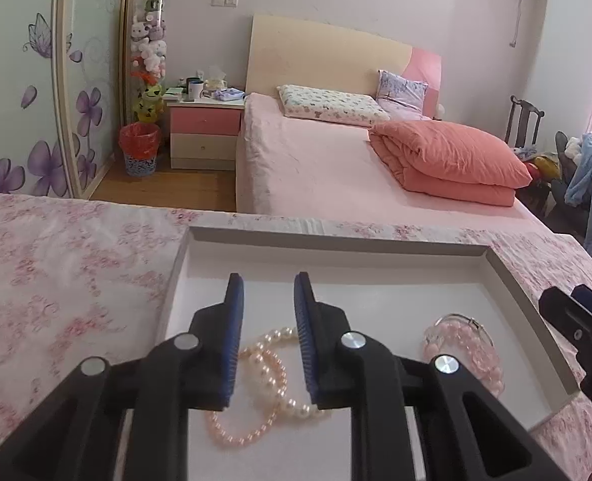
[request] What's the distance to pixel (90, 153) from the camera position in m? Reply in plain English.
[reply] Pixel (90, 153) sits about 1.42m away.
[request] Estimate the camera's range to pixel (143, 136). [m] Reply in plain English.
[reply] 1.57m.
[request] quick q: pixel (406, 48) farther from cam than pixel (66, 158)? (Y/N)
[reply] Y.
